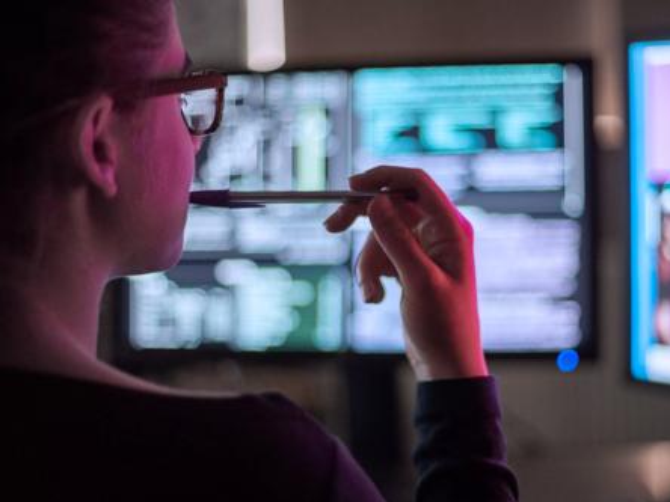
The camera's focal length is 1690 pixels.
If you measured the pen seen at <285, 198> with a tape, what would you get along its longest side?
A) 7.6 cm B) 15.8 cm C) 3.6 cm D) 1.8 cm
Answer:
B)
Please report the distance between the lens and the computer monitor seen at <341, 137>.
A) 161.3 cm B) 343.9 cm
Answer:
A)
